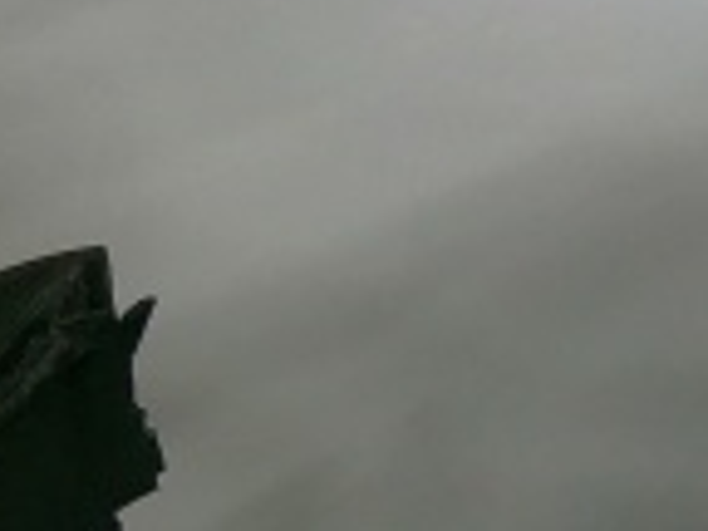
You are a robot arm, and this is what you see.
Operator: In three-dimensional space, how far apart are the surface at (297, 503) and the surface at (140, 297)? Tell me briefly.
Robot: Straight line: 6 centimeters.
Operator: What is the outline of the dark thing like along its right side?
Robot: Jagged and uneven
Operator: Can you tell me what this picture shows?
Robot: A dark, jagged-edged object juts in from the lower left against a blurry, plain grey background.
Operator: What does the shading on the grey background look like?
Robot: Soft, blurry lighter and darker bands
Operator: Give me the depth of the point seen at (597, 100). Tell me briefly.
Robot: The depth is 26 centimeters.
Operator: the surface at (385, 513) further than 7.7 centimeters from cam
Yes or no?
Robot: Yes
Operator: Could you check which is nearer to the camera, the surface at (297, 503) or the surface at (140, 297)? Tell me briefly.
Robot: the surface at (297, 503)
